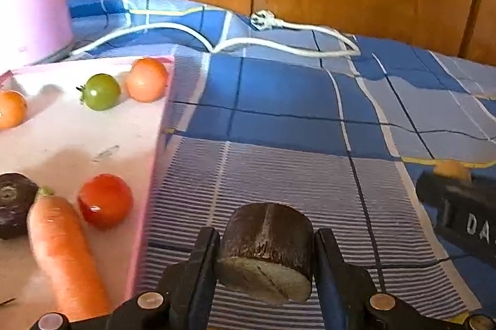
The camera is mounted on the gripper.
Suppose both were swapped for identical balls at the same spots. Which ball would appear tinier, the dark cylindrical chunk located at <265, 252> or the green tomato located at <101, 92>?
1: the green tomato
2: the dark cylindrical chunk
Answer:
1
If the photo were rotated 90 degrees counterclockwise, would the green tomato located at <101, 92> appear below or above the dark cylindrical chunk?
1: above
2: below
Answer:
2
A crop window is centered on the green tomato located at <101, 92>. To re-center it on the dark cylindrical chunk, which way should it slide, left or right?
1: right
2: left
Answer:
1
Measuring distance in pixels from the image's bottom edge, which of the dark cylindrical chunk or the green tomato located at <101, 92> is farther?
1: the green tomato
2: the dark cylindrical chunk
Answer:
1
